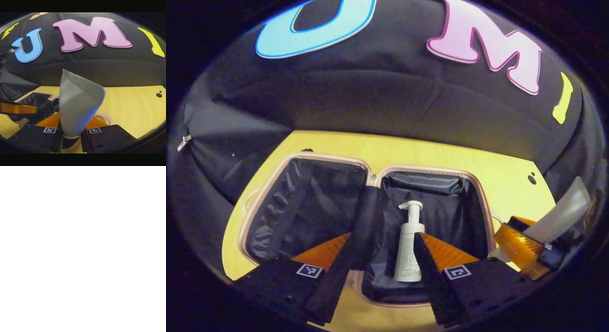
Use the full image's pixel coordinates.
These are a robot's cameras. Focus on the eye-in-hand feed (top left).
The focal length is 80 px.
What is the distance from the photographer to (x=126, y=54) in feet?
1.06

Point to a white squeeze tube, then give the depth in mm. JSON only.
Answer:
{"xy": [79, 103], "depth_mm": 56}

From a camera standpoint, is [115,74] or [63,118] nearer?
[63,118]

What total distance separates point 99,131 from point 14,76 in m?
0.69

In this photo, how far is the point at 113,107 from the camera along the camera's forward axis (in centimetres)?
30.9

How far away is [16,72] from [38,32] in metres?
0.39

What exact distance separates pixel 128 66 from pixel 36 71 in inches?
24.34

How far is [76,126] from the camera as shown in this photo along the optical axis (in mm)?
64

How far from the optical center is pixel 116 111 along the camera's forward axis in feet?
0.93

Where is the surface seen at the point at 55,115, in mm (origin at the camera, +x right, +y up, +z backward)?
(-46, -65, -110)

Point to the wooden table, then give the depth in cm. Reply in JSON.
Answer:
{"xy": [130, 108], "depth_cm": 27.9}

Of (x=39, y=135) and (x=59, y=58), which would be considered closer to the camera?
(x=39, y=135)

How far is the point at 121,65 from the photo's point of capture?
37.0 cm

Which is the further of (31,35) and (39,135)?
(31,35)

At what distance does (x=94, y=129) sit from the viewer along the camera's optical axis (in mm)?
73

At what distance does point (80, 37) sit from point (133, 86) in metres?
0.47

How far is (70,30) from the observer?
0.928ft

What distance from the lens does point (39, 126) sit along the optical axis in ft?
0.23

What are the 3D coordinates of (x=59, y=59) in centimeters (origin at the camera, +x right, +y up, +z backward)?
(-13.3, 16.3, -40.0)
